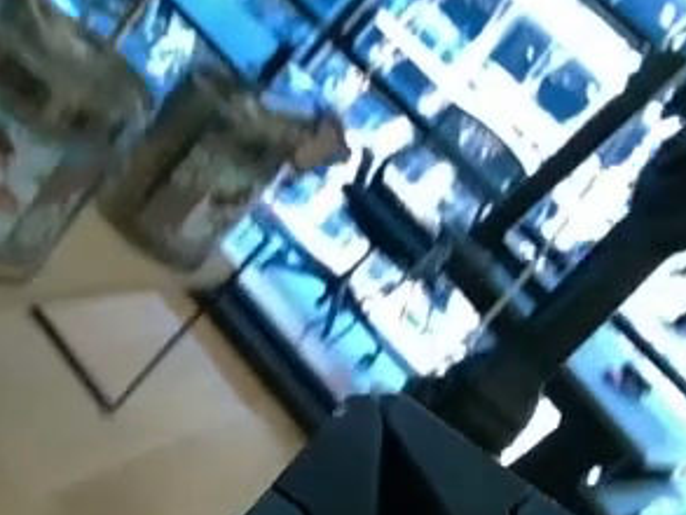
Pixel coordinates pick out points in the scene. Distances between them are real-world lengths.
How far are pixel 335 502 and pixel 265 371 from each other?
654 mm

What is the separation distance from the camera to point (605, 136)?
1.135 metres

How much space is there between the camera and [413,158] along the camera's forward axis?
11.311 ft

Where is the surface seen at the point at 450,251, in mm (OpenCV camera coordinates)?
(165, -8, 1190)

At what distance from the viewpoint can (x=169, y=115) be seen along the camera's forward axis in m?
0.386

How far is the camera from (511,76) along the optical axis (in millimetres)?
3415

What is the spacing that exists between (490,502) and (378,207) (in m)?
3.155

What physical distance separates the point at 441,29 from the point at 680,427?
8.566ft

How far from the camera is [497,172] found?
343.5 cm

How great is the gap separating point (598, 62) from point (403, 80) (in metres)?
0.837

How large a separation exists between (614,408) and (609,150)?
37.5 centimetres

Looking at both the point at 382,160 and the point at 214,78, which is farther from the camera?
the point at 382,160

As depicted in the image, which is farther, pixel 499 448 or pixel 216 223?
pixel 499 448

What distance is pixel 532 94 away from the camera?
3.389m

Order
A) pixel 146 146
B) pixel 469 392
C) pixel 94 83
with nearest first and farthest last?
pixel 94 83 < pixel 146 146 < pixel 469 392

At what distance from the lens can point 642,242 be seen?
0.623 metres

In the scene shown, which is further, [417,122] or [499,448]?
[417,122]

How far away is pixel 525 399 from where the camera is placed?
0.648 m

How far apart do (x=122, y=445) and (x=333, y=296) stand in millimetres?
2849

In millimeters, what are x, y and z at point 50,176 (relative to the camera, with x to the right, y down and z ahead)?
(-106, -29, 270)

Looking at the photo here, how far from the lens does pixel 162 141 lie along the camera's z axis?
386mm

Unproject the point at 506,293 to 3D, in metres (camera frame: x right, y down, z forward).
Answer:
(0.232, 0.053, 1.097)

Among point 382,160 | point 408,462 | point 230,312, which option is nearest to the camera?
point 408,462
